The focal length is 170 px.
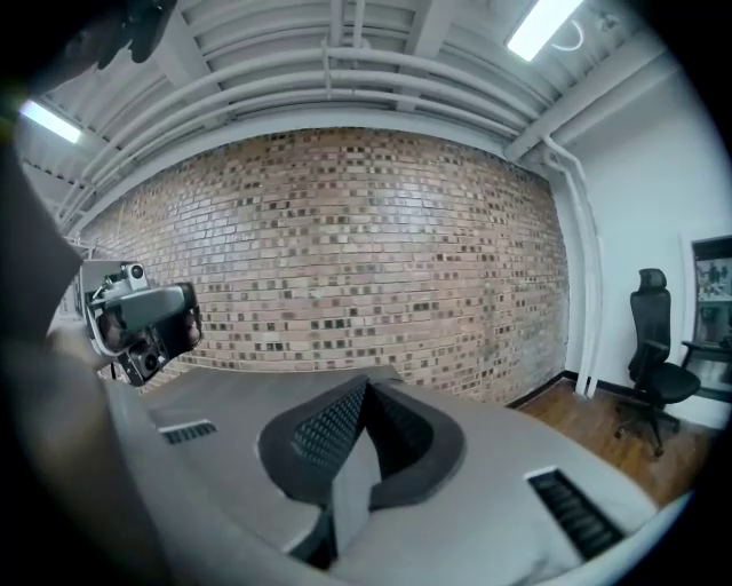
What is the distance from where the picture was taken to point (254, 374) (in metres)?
0.758

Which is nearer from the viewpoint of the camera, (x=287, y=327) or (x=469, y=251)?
(x=287, y=327)

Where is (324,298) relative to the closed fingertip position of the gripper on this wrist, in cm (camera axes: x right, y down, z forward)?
(-24.3, 0.0, 84.5)

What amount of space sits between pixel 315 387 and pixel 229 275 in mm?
823

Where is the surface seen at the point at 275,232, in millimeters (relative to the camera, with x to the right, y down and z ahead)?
(-555, -331, 926)

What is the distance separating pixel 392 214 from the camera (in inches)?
40.07

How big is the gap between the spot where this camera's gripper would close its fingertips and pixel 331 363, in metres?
0.941

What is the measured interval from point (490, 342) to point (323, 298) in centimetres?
119.3

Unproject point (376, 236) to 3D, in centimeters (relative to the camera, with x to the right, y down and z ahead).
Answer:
(4.8, -31.1, 100.1)

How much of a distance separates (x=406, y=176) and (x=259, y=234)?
1.019m

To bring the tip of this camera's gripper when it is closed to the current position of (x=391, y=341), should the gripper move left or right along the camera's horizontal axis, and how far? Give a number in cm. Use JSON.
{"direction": "right", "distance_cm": 14.2}

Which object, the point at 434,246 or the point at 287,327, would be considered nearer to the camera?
the point at 287,327

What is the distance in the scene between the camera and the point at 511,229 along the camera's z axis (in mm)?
1141

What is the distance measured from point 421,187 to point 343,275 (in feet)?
2.608

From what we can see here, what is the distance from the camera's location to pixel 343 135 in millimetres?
1000

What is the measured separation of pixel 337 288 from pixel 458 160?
4.460 ft

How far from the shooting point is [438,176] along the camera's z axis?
1.072 meters

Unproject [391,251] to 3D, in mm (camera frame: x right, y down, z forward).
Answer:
(136, -223, 1008)

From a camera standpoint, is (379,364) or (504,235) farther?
(504,235)

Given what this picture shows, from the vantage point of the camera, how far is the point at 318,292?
94.8cm

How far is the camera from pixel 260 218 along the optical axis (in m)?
0.917

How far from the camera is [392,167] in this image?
1.032 m

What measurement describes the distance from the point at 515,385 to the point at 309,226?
2005 mm

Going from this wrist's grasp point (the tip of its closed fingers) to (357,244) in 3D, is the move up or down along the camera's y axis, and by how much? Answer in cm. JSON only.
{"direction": "up", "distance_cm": 31.1}

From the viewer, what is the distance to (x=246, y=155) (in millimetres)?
911
